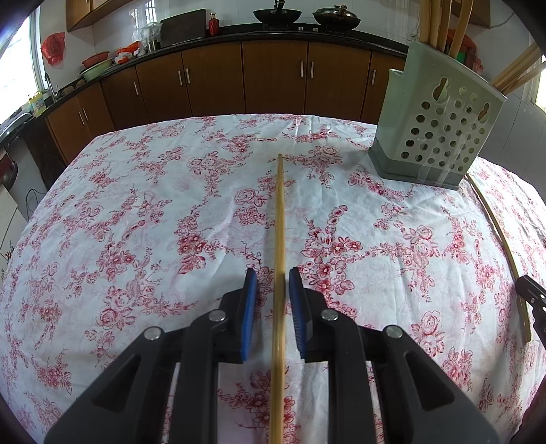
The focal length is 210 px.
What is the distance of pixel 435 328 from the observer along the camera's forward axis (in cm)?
9.9

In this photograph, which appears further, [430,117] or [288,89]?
[288,89]

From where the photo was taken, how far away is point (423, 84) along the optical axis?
0.367ft

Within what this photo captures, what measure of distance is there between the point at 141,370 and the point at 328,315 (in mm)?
70

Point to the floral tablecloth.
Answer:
[135,206]

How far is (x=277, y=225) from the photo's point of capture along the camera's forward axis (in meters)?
0.15

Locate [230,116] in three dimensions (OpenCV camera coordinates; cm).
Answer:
(-6.3, -15.4, 28.3)

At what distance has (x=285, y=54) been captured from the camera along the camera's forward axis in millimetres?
925

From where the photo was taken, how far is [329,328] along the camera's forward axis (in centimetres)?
7.0

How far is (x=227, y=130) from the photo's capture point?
0.25 meters

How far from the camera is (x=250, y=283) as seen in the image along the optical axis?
10.0 cm

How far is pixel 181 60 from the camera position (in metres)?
0.93

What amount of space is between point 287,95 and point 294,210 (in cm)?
122.9

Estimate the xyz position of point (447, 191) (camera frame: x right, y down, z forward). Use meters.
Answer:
(0.206, -0.036, 0.188)

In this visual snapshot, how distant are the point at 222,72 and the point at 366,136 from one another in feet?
3.85

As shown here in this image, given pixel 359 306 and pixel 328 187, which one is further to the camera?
pixel 328 187

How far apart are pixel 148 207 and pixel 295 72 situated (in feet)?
4.01

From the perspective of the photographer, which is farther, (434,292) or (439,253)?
(439,253)

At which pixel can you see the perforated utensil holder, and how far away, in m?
(444, 136), 0.145 m
